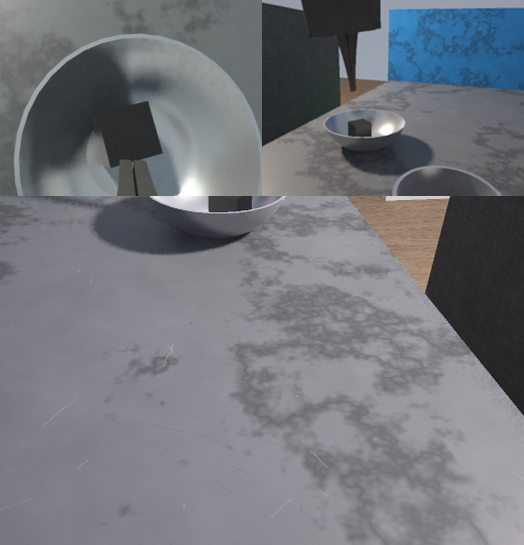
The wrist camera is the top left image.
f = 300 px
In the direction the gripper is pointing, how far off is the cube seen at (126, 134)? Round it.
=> The cube seen at (126, 134): 3 in.
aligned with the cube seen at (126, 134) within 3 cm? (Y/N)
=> Y
